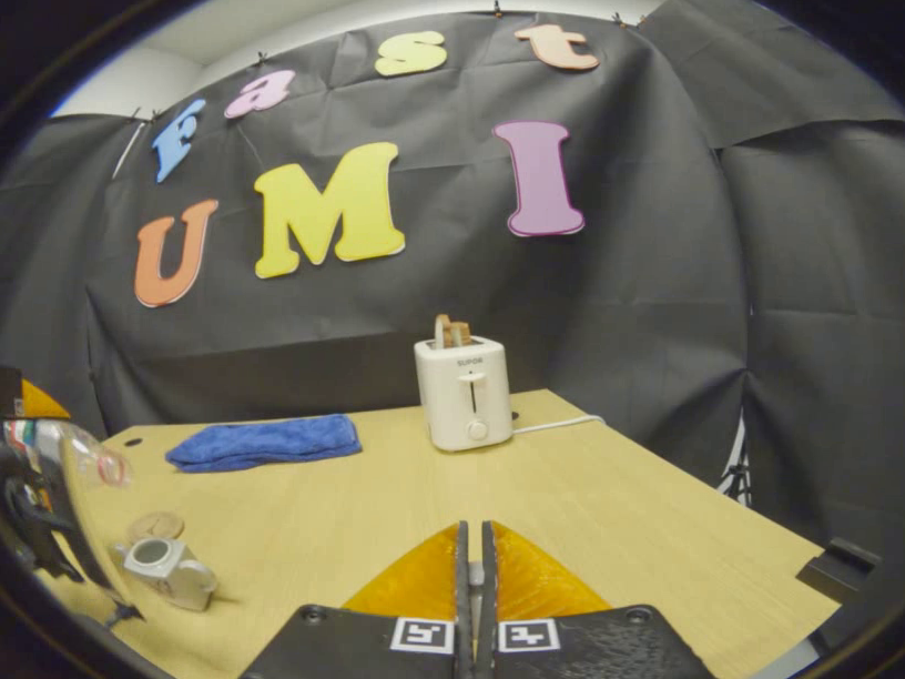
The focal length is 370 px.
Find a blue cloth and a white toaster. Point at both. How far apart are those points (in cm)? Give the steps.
Blue cloth: at (237, 446), depth ≈ 50.8 cm
White toaster: at (464, 394), depth ≈ 50.6 cm
Offset in the image plane ≈ 38.6 cm
Depth offset = 50.8 - 50.6 = 0.2 cm
Straight-line distance = √(offset in the image plane² + depth offset²) = √(38.6² + 0.2²) = 38.6 cm
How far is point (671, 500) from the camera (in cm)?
32.4
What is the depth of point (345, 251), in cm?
66.5
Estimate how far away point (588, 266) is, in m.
0.663
